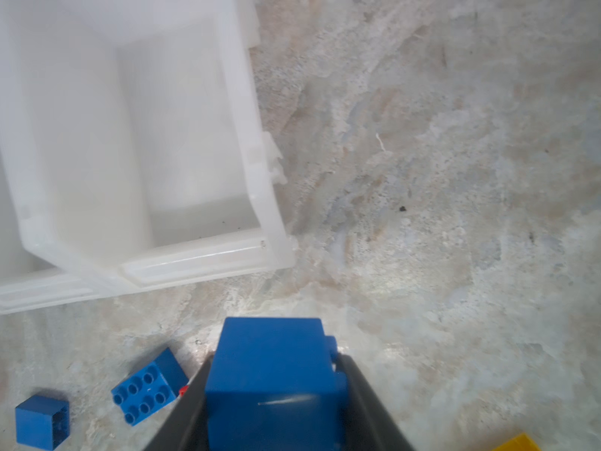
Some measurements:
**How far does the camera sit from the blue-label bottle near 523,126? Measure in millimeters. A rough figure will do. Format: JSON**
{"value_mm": null}

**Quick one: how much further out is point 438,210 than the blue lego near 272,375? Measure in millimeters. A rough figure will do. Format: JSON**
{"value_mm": 99}

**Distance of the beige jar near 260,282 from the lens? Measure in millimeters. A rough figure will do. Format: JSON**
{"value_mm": null}

